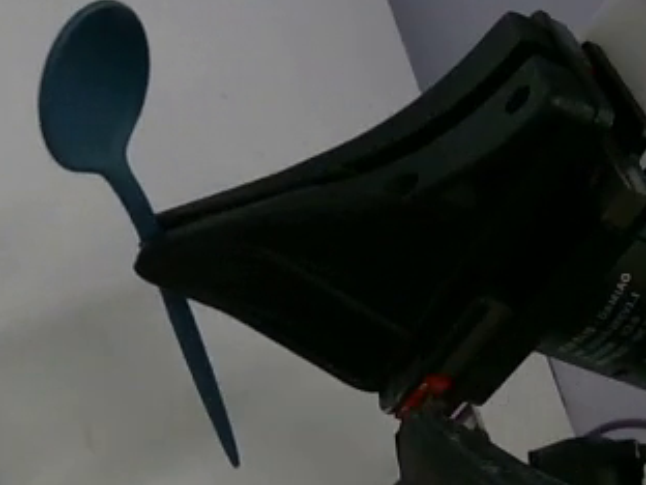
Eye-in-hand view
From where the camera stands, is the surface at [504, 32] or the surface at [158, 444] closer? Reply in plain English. Between the surface at [158, 444] and the surface at [504, 32], the nearer to the camera turns out to be the surface at [504, 32].
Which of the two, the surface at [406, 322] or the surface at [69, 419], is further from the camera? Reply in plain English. Of the surface at [406, 322] and the surface at [69, 419], the camera is farther from the surface at [69, 419].
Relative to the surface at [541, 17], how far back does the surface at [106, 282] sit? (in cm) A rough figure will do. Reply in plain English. The surface at [106, 282] sits deeper in the scene than the surface at [541, 17], by 16 cm.
